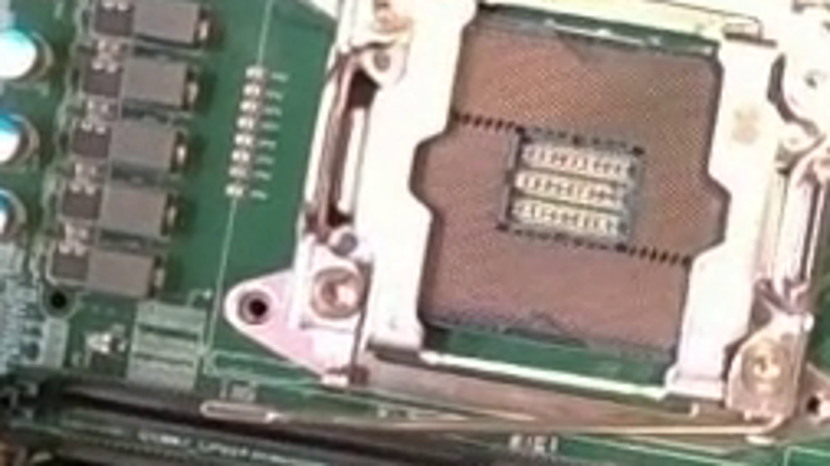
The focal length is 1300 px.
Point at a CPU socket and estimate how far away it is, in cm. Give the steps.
Position in the image: (565, 218)
Edges: (315, 143), (825, 233)
Size in pixels = sqrt((825 - 315)^2 + (233 - 143)^2) = 518 px
Actual size ≈ 8.3 cm
Distance from the camera = focal length * actual size / size in pixels = 1300 * 8.3 / 518 = 20.8 cm
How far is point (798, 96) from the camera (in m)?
0.208
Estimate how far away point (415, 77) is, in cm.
20.8
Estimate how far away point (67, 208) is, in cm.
21.3
